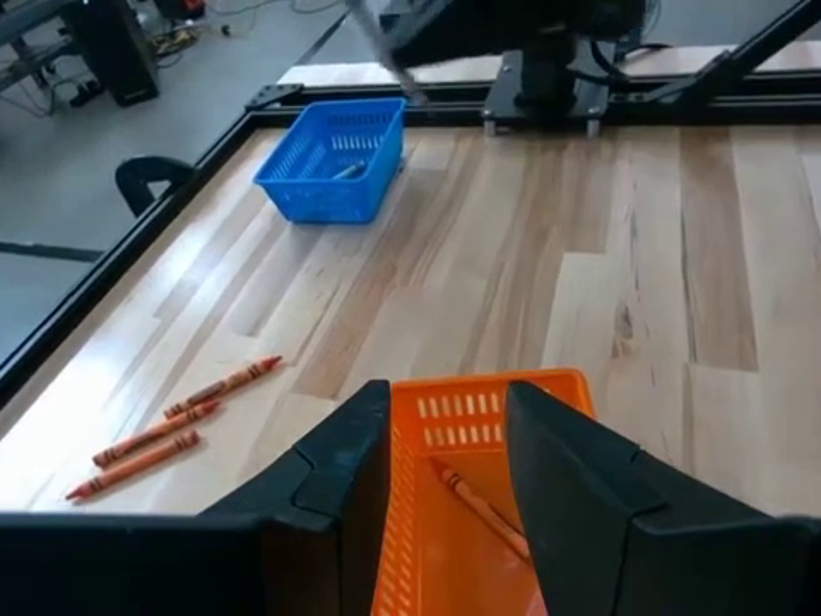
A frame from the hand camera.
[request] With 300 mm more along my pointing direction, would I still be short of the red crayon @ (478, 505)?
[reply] No.
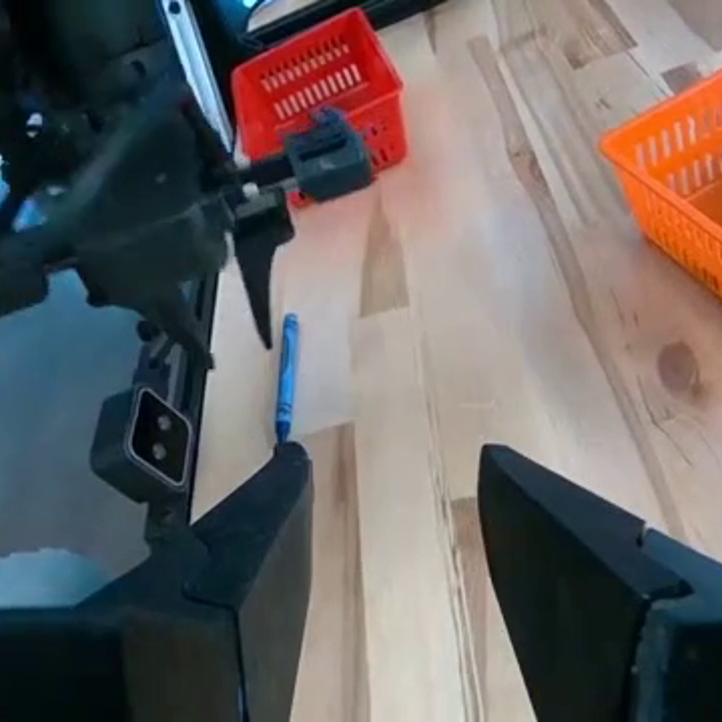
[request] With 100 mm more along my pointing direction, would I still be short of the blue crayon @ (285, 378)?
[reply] Yes.
